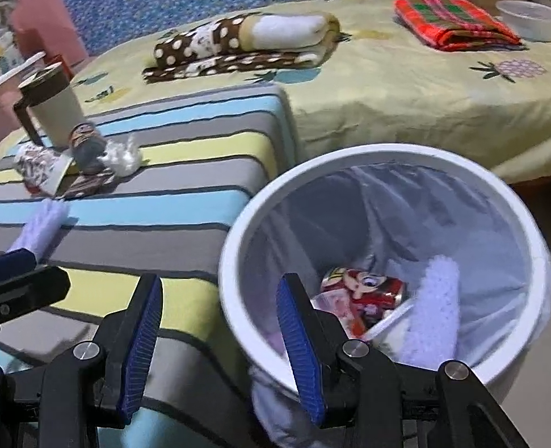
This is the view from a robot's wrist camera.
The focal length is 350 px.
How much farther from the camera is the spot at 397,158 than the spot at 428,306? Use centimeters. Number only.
7.2
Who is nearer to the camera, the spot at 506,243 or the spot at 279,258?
spot at 506,243
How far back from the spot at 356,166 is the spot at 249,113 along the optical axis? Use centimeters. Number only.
11.0
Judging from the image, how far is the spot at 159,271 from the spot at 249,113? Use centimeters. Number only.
25.4
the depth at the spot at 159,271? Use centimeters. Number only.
26.5
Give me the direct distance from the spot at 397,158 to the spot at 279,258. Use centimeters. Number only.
14.5
